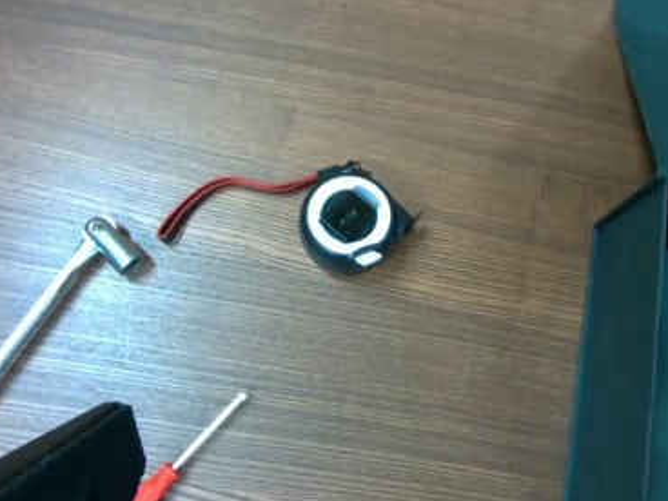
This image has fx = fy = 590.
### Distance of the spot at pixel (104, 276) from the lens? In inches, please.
13.7 in

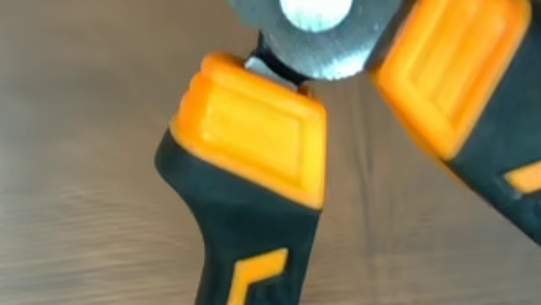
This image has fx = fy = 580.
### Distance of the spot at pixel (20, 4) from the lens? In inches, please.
6.2 in

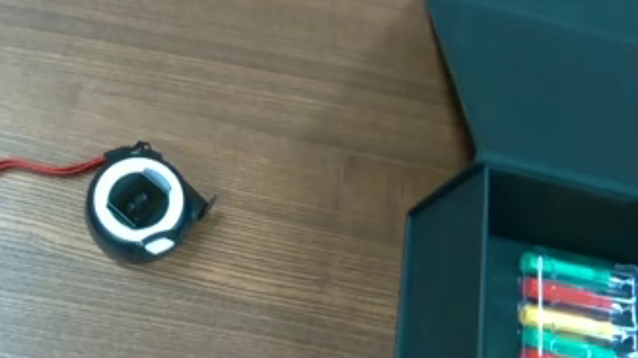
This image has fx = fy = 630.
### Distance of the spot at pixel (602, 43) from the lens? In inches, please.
18.9 in

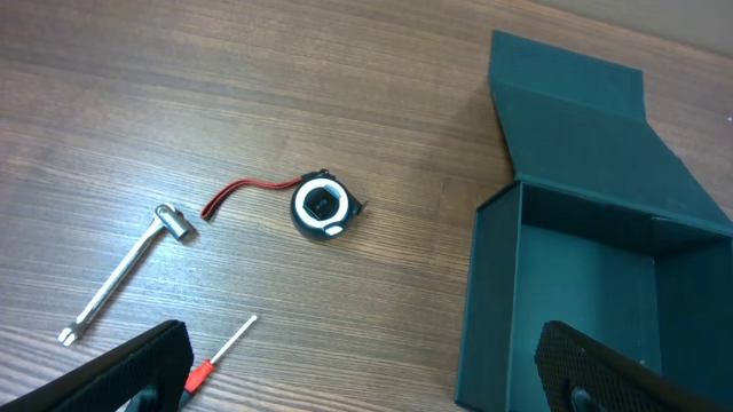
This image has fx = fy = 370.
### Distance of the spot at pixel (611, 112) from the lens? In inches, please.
17.4 in

